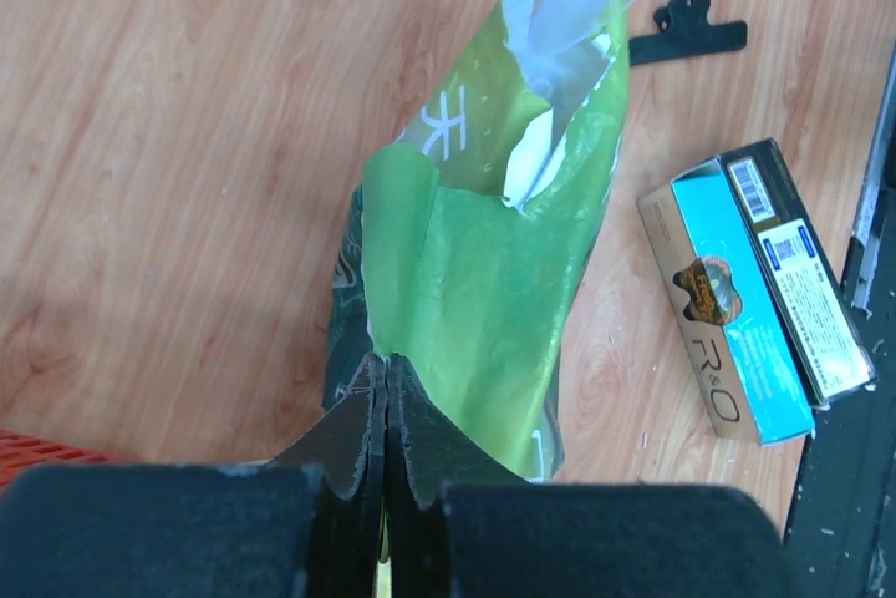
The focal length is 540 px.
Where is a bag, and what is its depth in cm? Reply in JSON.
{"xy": [482, 193], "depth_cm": 19.0}
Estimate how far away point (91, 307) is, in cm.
37.9
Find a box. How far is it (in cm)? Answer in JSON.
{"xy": [779, 358], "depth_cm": 35.6}
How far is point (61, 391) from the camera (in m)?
0.371
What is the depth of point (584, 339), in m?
0.399
